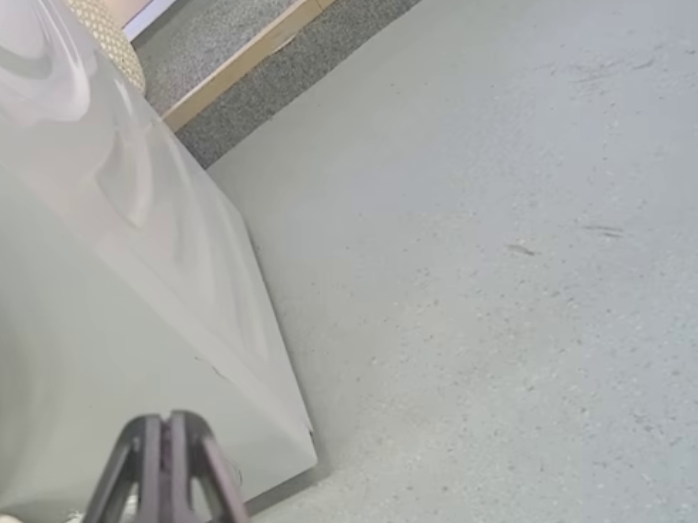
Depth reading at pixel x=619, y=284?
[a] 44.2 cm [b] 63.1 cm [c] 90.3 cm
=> b
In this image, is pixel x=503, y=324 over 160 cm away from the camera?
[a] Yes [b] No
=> b
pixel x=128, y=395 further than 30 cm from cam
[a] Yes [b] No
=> a
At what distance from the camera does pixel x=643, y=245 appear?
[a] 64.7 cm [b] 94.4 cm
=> a
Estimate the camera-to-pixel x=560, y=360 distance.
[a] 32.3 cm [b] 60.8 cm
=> b
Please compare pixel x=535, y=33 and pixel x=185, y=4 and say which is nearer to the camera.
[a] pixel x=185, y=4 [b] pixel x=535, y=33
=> b
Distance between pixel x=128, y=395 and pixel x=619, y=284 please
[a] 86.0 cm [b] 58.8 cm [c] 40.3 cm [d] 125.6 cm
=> c
